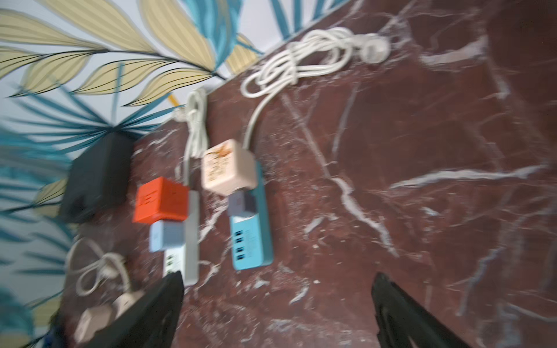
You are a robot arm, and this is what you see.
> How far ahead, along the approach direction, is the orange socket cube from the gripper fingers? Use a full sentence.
Depth-wise, along the approach, the orange socket cube lies in front of the fingers by 19.9 centimeters.
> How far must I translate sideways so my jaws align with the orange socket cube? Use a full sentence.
The lateral move that lines the hand up with the orange socket cube is 18.3 centimeters left.
